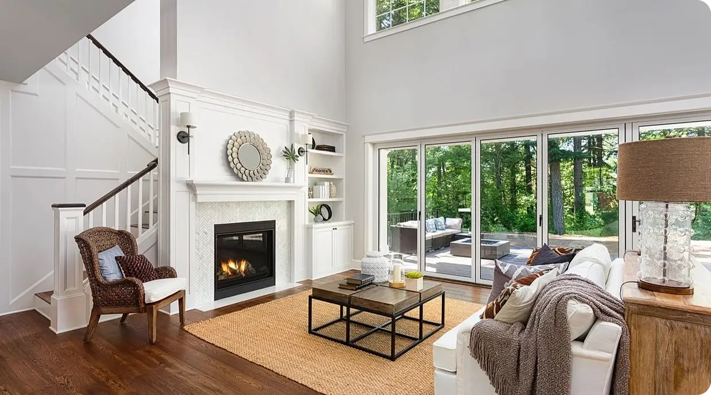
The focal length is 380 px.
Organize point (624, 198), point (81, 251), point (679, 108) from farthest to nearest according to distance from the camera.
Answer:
1. point (679, 108)
2. point (81, 251)
3. point (624, 198)

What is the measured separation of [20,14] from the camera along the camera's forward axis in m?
2.49

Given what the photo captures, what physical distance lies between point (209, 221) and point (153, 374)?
2.07 m

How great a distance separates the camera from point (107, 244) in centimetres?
360

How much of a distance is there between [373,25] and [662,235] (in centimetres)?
570

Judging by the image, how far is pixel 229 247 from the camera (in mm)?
4793

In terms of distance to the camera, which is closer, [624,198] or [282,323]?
[624,198]

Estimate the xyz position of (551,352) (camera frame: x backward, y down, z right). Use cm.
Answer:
(-174, 71, 90)

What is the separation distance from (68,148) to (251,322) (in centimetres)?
313

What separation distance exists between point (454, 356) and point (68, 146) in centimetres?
493

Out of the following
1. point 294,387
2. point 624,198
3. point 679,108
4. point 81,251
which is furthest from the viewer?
point 679,108

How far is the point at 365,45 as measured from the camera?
6.41 metres

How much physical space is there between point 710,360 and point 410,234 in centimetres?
457

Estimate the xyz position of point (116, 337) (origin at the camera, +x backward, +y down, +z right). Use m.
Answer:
(-3.38, 1.25, -2.12)

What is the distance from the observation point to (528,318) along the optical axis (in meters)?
1.97

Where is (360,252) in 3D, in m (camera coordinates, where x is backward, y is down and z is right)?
(-6.43, 0.92, 0.09)

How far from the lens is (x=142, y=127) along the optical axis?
5.57 m

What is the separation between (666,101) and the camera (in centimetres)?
402

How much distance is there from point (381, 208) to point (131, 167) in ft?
12.2

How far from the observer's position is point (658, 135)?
13.8 ft

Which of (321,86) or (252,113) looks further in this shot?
(321,86)

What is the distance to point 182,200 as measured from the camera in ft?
13.7

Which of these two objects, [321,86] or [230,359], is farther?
[321,86]
